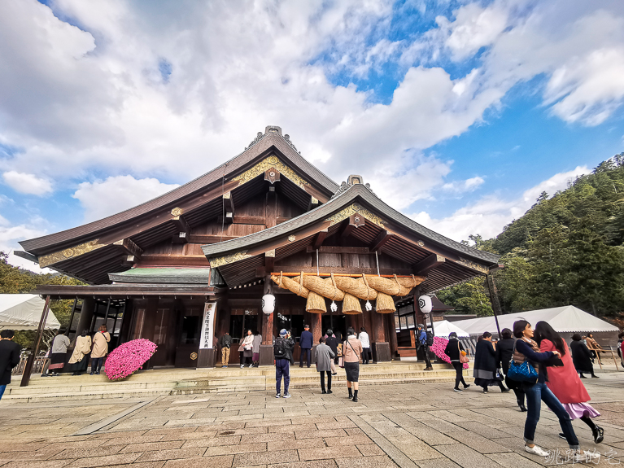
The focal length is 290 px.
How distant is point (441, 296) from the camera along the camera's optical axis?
5078cm

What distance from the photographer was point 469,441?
3.60 m

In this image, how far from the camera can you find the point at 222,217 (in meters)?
13.1

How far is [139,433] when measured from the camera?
14.0 ft

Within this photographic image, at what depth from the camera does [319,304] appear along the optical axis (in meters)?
10.0

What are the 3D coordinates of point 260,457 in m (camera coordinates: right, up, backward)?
(-0.56, -2.44, -3.19)

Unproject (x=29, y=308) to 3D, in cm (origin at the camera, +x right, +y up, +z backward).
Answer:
(-1387, -368, -1455)

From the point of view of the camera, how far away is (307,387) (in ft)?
27.1

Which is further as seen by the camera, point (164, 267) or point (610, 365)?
point (610, 365)

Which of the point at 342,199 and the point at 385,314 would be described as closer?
the point at 342,199

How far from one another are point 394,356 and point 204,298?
955cm

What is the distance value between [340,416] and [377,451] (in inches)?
64.9

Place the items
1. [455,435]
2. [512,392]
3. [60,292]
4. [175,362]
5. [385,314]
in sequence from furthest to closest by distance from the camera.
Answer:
[385,314]
[175,362]
[60,292]
[512,392]
[455,435]

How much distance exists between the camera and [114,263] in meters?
12.1

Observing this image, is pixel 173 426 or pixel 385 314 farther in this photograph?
pixel 385 314

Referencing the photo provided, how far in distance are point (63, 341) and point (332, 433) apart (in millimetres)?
10493

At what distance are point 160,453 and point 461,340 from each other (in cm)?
2491

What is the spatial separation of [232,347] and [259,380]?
4.45 m

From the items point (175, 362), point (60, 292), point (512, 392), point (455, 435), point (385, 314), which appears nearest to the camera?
point (455, 435)

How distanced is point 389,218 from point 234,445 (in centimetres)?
845

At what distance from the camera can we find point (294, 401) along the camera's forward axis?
6.21 meters

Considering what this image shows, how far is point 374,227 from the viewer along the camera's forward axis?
35.0 feet

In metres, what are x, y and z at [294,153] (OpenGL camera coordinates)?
(-0.79, 3.57, -12.92)
